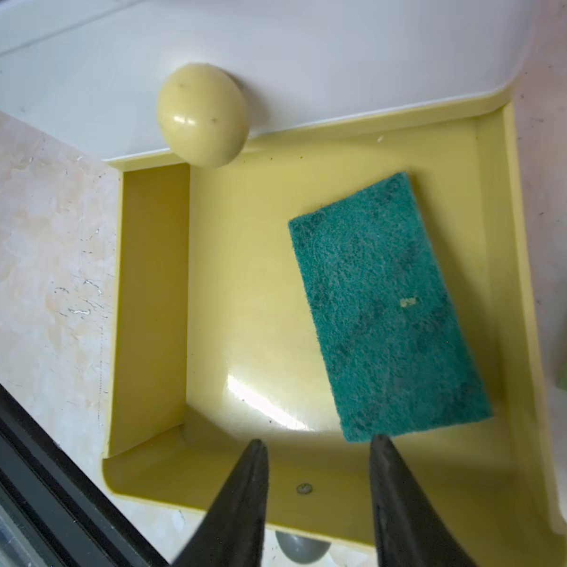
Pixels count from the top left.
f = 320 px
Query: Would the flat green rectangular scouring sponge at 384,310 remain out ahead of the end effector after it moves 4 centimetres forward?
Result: Yes
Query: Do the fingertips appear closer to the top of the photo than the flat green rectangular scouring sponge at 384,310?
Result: No
